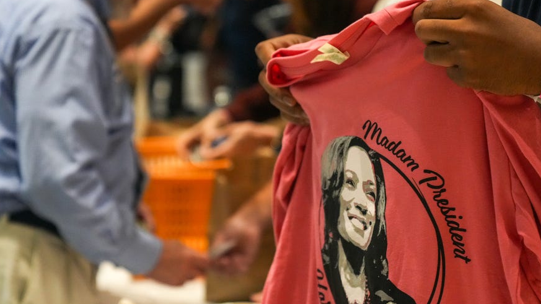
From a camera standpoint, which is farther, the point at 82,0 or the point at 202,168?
the point at 202,168

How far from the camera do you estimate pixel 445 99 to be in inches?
47.0

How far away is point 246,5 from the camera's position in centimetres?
382

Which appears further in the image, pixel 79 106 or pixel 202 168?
pixel 202 168

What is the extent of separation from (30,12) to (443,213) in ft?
3.86

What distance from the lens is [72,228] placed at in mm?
1972

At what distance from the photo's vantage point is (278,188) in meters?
1.50

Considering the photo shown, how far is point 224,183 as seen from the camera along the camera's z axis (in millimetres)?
2501

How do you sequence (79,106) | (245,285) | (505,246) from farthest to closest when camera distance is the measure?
(245,285), (79,106), (505,246)

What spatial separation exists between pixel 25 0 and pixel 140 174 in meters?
0.56

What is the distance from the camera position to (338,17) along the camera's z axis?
242 centimetres

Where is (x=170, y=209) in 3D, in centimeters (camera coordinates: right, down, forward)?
(-34, 20, 291)

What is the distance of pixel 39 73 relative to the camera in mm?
1919

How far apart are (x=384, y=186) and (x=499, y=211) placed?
185mm

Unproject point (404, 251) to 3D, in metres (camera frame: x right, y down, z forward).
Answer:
(0.20, 0.15, 1.27)

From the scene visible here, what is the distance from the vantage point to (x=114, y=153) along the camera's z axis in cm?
213

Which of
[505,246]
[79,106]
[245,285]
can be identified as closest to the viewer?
[505,246]

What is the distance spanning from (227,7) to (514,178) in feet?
9.69

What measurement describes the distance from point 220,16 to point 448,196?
333 centimetres

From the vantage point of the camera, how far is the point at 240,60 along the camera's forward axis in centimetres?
385

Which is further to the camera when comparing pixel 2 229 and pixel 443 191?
pixel 2 229

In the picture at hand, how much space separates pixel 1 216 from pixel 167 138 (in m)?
1.44

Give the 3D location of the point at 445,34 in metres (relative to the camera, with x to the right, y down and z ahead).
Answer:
(0.22, -0.15, 1.08)
